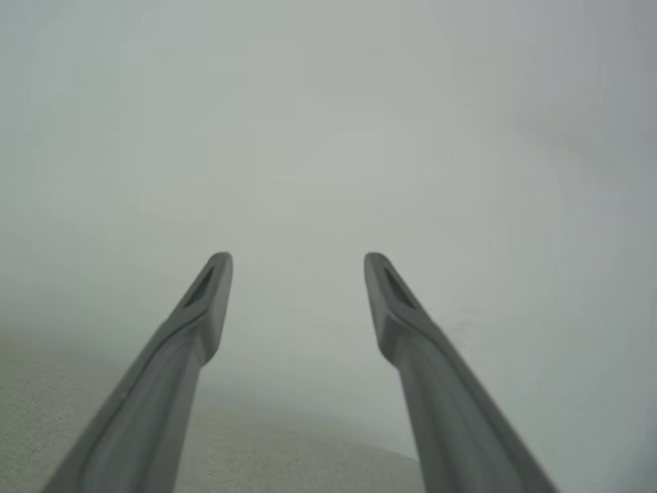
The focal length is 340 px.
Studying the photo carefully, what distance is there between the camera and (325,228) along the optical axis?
54.4cm

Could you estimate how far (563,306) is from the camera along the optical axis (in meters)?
0.589

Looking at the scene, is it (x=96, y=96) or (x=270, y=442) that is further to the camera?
(x=96, y=96)

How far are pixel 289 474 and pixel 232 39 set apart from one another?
58.0cm

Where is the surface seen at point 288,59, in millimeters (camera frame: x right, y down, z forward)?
(-61, -283, 496)

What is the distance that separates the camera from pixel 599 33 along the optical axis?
20.20 inches

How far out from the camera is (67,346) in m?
0.552

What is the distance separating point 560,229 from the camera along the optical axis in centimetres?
56.5

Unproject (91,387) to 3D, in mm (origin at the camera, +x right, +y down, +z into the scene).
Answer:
(-282, 169, 366)

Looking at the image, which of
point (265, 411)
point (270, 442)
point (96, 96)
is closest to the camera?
point (270, 442)

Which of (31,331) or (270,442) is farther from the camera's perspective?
(31,331)

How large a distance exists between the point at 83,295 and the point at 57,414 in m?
0.283

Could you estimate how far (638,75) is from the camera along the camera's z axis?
0.526 m

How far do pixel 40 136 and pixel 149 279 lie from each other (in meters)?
0.294

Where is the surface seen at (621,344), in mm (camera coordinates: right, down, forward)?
(500, 168, 607)

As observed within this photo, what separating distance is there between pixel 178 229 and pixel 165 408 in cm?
51.9

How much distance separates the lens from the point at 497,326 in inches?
23.24

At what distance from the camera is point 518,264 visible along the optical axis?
0.573m

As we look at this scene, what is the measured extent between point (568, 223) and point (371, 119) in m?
0.355

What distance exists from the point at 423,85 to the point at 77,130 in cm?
54.9

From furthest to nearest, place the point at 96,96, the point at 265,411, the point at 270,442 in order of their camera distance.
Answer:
the point at 265,411 → the point at 96,96 → the point at 270,442

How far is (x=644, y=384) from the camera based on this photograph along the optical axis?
2.046 ft

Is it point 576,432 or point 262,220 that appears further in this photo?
point 576,432
